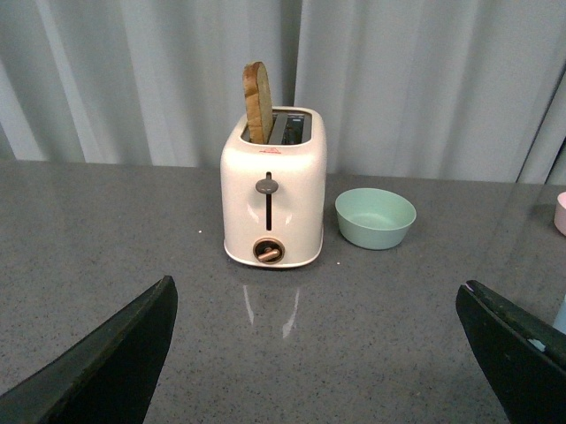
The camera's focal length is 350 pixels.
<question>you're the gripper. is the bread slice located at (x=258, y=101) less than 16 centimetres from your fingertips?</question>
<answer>no</answer>
